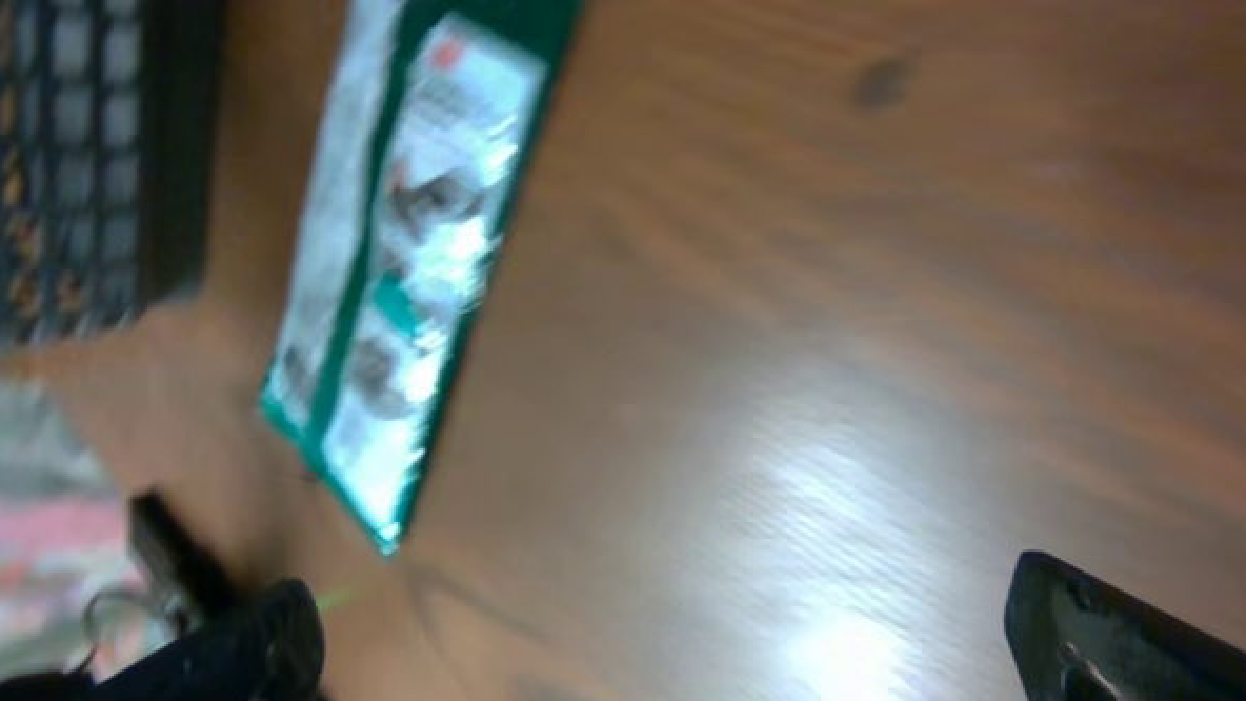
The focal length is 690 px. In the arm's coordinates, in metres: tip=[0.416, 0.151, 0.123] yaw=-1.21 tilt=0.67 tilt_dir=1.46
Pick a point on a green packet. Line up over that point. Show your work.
Green packet: pixel (449, 62)
Spot straight below the gripper: (906, 443)
Gap right in the picture ≈ -0.184 m
Gap up in the picture ≈ 0.136 m
Picture right, in the arm's axes = (cos(yaw), sin(yaw)) = (cos(-1.21), sin(-1.21)) = (0.353, -0.936)
Picture up, in the arm's axes = (-sin(yaw), cos(yaw)) = (0.936, 0.353)
Move = gap right × picture right + gap up × picture up = -0.184 × (0.353, -0.936) + 0.136 × (0.936, 0.353) = (0.062, 0.220) m
Goal = tip + move = (0.416, 0.151) + (0.062, 0.220) = (0.478, 0.371) m
Length of the move = √(0.062² + 0.220²) = 0.229 m
Lined up already (within 0.02 m)? 0.229 ≥ 0.02, so no
